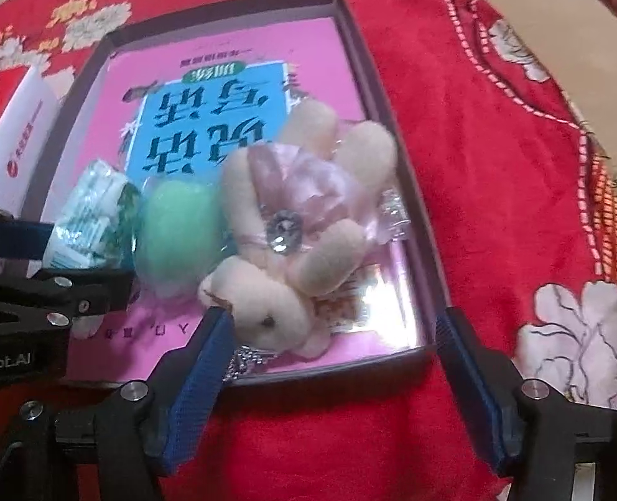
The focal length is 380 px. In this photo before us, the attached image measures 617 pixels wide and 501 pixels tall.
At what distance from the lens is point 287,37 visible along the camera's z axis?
28.1 cm

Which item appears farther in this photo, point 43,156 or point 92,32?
point 92,32

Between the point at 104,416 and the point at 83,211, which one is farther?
the point at 83,211

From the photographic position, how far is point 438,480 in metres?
0.143

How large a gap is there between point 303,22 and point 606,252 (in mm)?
291

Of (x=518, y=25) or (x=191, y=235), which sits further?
(x=518, y=25)

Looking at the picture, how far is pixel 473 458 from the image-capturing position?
5.70 inches

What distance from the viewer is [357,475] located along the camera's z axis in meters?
0.146

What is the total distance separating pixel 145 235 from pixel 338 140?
0.092m

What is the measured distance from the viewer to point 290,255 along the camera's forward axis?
0.476 feet

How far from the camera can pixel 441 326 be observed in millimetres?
110

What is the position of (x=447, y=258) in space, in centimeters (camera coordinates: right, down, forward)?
(6.5, 0.5, 17.2)

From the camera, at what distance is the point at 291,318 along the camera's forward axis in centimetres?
14.6

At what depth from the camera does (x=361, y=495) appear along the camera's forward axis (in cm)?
14.3

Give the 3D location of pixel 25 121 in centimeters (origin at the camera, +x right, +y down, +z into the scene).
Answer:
(-18.8, -7.8, 19.1)

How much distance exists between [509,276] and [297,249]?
10.3cm

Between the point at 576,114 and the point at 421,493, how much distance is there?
0.242m

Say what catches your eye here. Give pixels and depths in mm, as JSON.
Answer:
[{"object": "box", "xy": [374, 89], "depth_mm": 213}]
